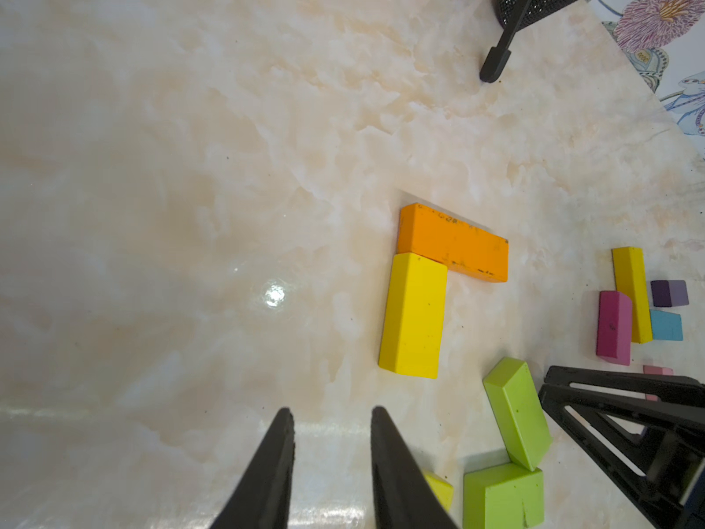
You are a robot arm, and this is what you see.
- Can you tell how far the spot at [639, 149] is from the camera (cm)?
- 40.1 centimetres
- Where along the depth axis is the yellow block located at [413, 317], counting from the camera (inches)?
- 6.3 inches
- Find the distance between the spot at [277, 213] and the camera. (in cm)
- 14.1 centimetres
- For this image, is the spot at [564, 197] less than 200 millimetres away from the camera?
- No
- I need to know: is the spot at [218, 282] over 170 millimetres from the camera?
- No
